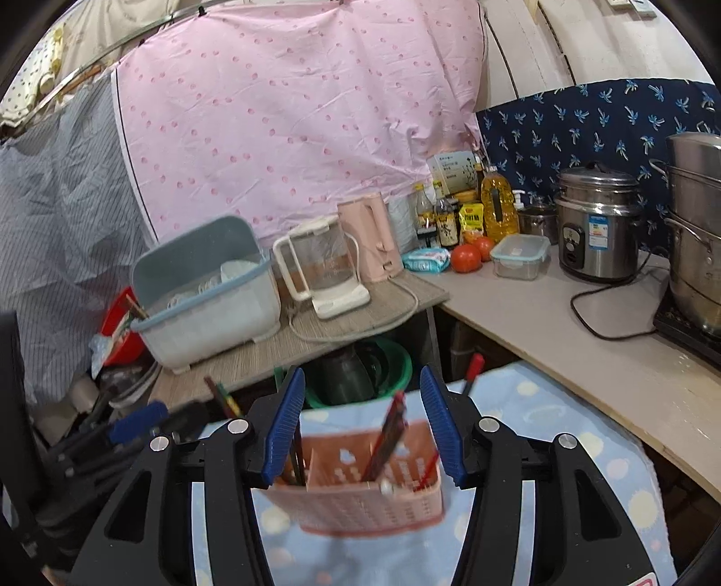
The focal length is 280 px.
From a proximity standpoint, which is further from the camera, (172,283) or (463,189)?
(463,189)

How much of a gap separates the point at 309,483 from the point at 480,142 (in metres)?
1.268

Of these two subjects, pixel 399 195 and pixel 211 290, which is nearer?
pixel 211 290

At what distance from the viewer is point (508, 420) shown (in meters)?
0.350

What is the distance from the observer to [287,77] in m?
0.649

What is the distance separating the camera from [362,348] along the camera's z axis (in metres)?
0.781

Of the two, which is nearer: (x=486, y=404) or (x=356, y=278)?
(x=486, y=404)

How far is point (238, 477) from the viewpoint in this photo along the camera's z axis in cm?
5.8

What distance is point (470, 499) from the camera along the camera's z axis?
0.261m

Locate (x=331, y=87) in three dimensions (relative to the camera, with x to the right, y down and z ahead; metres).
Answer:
(-0.103, -0.715, 0.722)

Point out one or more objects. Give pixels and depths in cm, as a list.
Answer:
- red-and-dark chopstick (388, 437): 18.0 cm

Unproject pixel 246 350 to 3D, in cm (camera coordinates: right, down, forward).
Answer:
(-28.7, 11.5, 64.1)

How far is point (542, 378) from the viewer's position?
1.293ft

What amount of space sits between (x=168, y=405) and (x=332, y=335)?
42.9cm

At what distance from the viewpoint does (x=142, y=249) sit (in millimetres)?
680

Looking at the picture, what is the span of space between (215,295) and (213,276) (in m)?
0.214

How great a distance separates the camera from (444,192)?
96.8 centimetres

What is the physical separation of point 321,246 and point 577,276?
2.154ft
